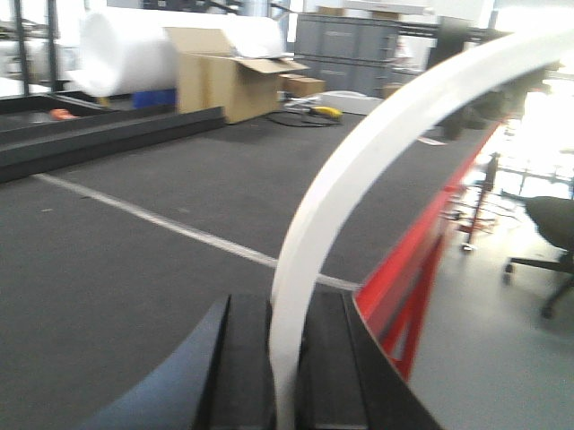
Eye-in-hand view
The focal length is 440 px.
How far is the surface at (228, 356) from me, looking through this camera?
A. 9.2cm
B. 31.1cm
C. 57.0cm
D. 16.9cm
A
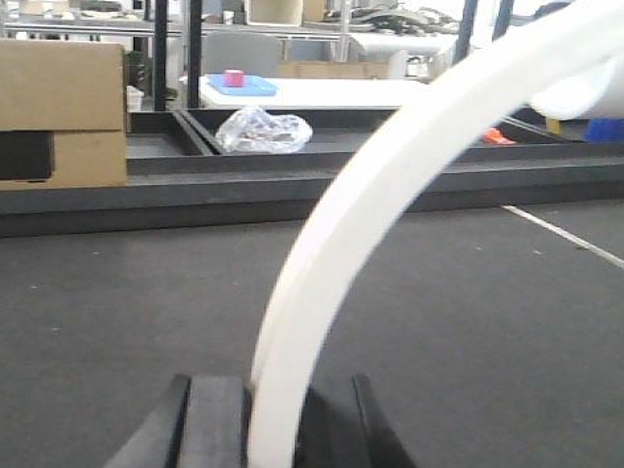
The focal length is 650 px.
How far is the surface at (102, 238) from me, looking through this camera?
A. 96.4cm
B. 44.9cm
A
